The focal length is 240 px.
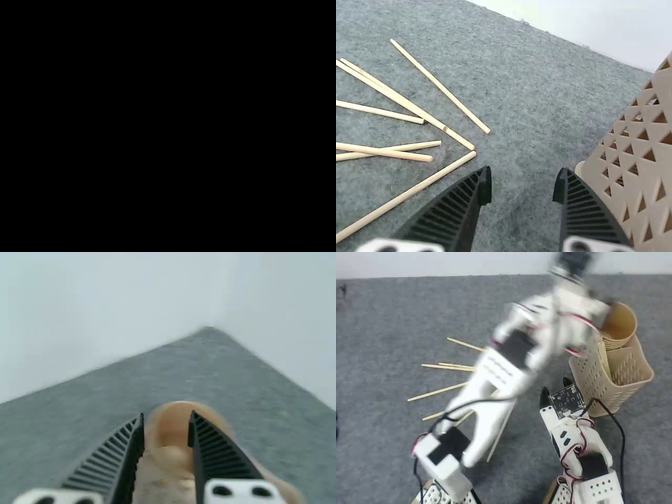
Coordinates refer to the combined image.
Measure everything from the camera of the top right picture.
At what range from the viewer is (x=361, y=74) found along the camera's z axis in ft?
0.879

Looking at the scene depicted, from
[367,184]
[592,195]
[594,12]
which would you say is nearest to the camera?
[592,195]

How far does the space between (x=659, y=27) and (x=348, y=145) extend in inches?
17.53

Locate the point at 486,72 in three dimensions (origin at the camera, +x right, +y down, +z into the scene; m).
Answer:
(-0.020, -0.067, 0.306)

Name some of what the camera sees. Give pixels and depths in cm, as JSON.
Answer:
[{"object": "chopsticks", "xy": [414, 107], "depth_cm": 24.8}]

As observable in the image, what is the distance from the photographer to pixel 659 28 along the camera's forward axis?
0.370 m

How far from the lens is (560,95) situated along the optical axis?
0.311 m

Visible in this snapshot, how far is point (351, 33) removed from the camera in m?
0.309

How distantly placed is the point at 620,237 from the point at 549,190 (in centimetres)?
14.3

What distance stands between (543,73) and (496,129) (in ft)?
0.398

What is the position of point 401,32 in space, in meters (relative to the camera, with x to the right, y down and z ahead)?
(-0.137, -0.125, 0.325)

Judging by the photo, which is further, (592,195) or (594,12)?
(594,12)

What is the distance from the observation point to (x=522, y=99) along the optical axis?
29.2cm

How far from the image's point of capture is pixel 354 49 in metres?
0.293

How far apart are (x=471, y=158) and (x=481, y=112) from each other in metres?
0.060

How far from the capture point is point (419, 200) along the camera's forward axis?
19.0 cm

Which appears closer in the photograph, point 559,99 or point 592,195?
point 592,195

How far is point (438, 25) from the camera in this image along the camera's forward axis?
350 millimetres
